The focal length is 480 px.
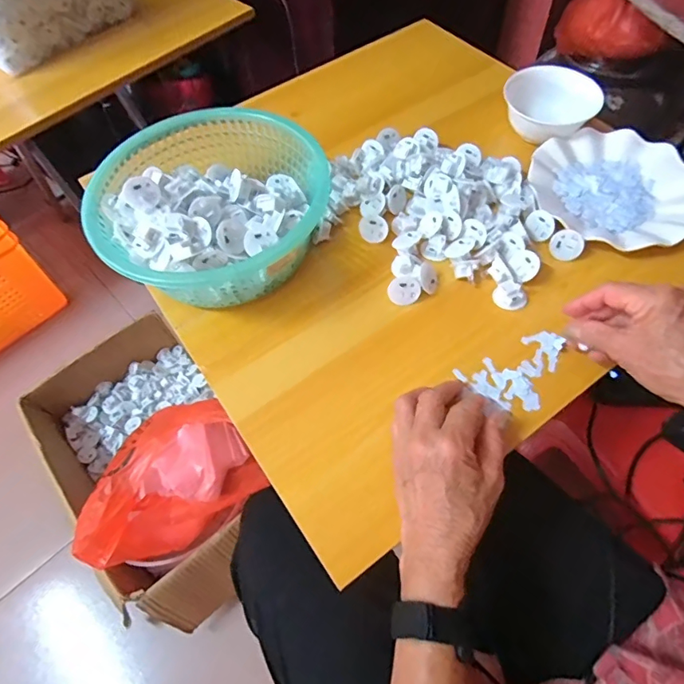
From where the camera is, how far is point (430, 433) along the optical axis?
0.364 m

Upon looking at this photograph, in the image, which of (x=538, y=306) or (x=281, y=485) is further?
(x=538, y=306)

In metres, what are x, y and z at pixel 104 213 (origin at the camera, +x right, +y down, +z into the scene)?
(-0.243, -0.131, 0.487)

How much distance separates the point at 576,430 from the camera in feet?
2.205

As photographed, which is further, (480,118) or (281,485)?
(480,118)

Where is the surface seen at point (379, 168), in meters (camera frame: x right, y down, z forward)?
(0.044, -0.207, 0.570)

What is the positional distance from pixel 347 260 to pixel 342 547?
0.297 metres

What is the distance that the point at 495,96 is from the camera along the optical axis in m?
0.654

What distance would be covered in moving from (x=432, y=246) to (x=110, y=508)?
1.679 feet

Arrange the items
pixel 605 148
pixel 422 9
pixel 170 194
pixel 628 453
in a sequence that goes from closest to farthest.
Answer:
pixel 170 194 < pixel 605 148 < pixel 628 453 < pixel 422 9

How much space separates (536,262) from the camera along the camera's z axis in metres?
0.481

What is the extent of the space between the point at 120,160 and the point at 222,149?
0.115 metres

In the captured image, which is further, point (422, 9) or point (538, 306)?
point (422, 9)

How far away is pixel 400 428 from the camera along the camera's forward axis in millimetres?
392

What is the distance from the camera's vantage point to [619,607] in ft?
1.422

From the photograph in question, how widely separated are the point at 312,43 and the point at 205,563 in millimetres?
914

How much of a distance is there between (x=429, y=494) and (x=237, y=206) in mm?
338

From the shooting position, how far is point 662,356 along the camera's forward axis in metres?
0.351

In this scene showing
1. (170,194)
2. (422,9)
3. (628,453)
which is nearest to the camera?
(170,194)

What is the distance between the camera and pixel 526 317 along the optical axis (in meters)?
0.483

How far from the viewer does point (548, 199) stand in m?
0.539

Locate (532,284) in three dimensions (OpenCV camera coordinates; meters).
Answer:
(0.198, -0.060, 0.494)

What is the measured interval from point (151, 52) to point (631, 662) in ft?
3.404
